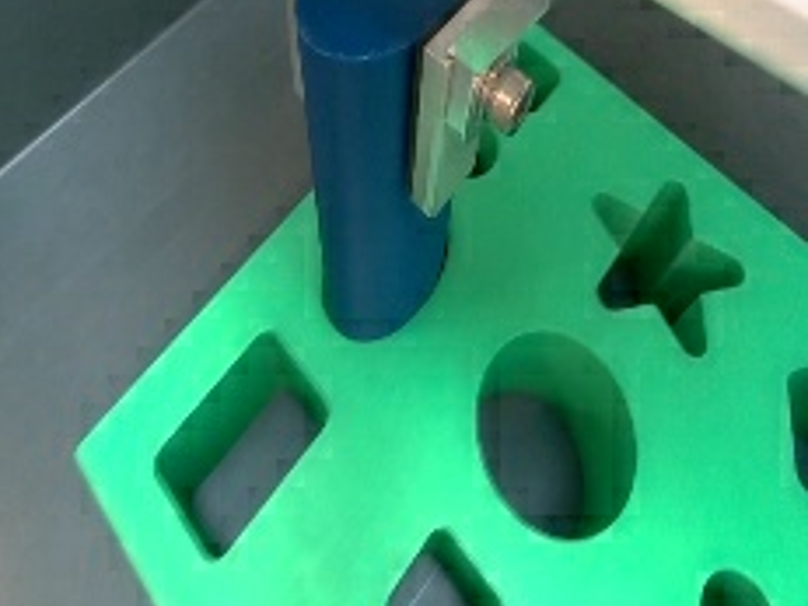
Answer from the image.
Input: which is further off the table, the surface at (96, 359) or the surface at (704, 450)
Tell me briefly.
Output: It's the surface at (704, 450).
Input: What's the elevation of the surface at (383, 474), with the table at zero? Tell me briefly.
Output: Its height is 4.9 cm.
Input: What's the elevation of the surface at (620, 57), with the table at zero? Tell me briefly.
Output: Its height is 2.0 cm.
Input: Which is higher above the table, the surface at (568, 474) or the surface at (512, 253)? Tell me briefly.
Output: The surface at (512, 253) is higher.
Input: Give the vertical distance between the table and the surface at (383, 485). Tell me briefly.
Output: Its height is 4.9 cm.
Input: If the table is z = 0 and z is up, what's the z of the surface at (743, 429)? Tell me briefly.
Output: Its height is 4.8 cm.
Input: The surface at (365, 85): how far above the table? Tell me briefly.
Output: It's 14.4 cm up.
